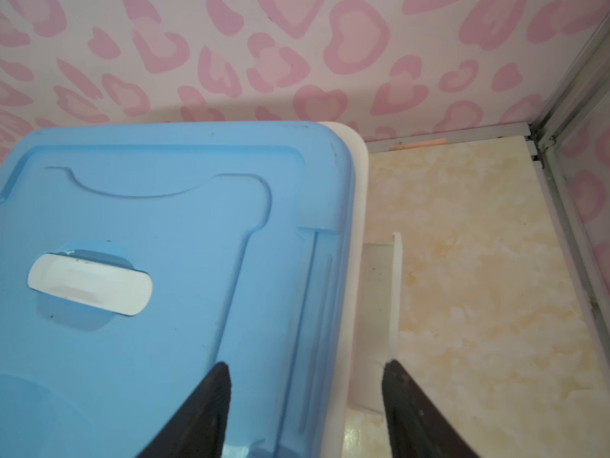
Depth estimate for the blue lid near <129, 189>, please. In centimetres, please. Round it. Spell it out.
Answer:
Nineteen centimetres
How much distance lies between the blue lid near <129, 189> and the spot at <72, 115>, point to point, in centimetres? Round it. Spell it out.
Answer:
Thirty-three centimetres
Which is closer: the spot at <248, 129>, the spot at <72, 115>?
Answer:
The spot at <248, 129>
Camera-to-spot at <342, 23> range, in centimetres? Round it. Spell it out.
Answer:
Twenty-six centimetres
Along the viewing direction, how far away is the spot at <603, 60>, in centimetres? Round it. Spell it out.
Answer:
Twenty-five centimetres
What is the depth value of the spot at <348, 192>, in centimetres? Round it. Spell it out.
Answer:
Fifteen centimetres
